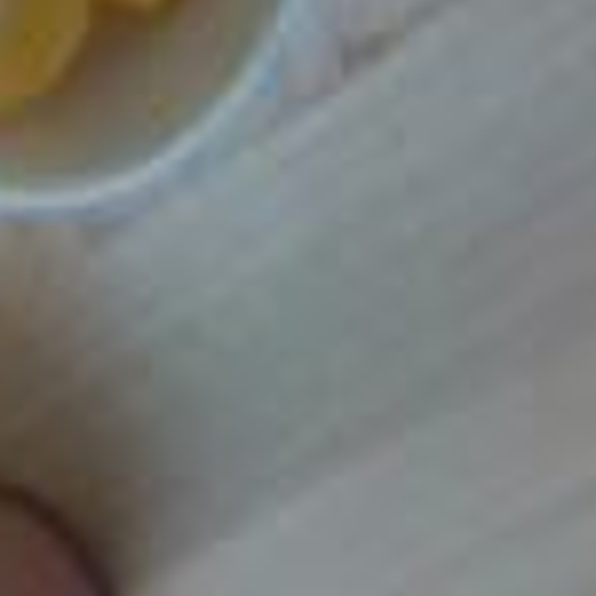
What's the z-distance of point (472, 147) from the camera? 22.5 centimeters
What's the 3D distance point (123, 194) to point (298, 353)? 5.2 centimeters
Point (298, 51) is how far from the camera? 21.7 centimeters
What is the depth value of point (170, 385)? 24.7 centimeters
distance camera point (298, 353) 24.4 centimeters
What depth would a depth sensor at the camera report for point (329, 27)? 21.5 centimeters
